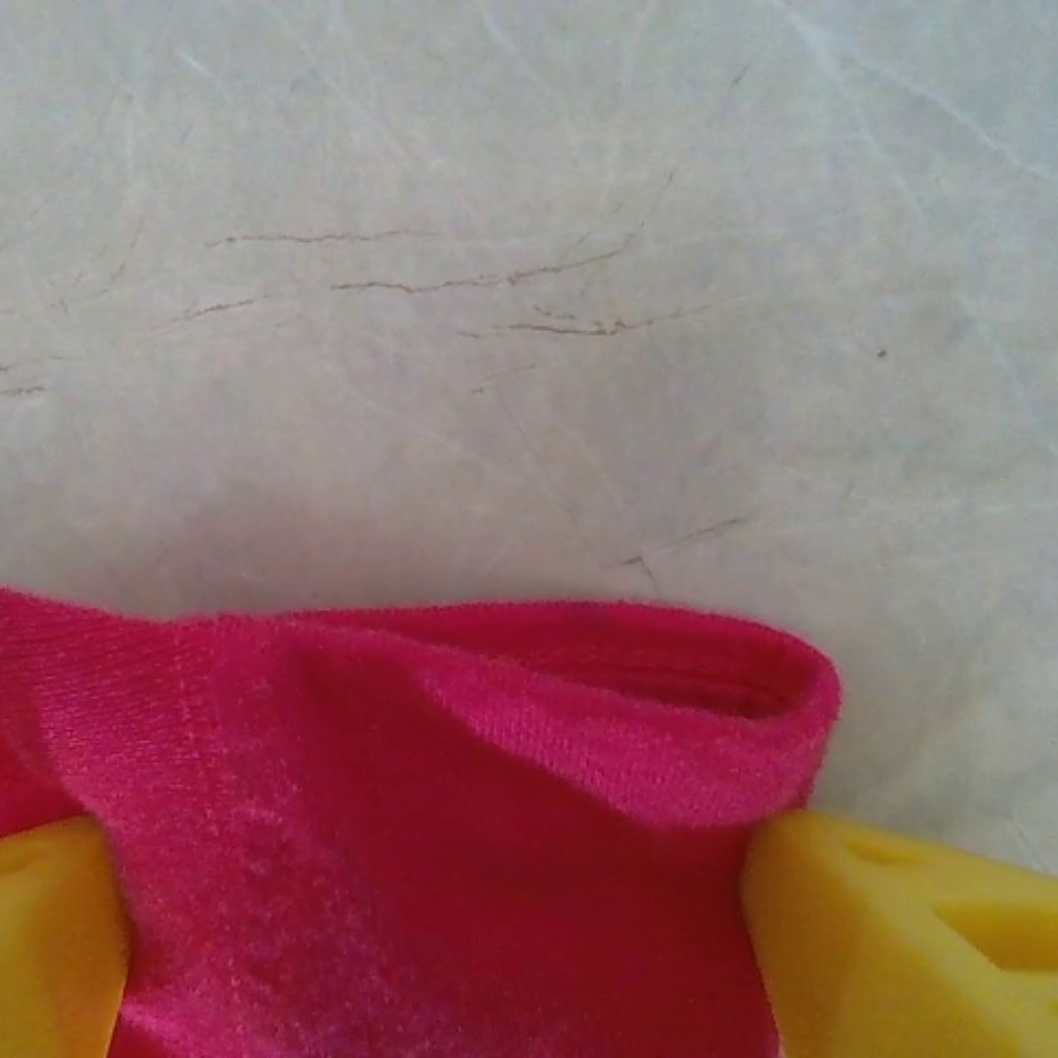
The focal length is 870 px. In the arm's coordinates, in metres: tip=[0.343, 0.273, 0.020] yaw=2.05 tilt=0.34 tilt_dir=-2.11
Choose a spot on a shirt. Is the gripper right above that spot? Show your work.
Shirt: pixel (461, 774)
Spot straight below the gripper: (440, 858)
Offset right in the picture ≈ 0.003 m
Offset up in the picture ≈ 0.013 m
Picture right, in the arm's axes = (cos(yaw), sin(yaw)) = (cos(2.05), sin(2.05)) = (-0.461, 0.887)
Picture up, in the arm's axes = (-sin(yaw), cos(yaw)) = (-0.887, -0.461)
Move = offset right × picture right + offset up × picture up = 0.003 × (-0.461, 0.887) + 0.013 × (-0.887, -0.461) = (-0.013, -0.003) m
Target = tip + move = (0.343, 0.273) + (-0.013, -0.003) = (0.330, 0.270) m
Distance to move = √((-0.013)² + (-0.003)²) = 0.013 m
Lined up (within 0.02 m)? 0.013 < 0.02, so yes
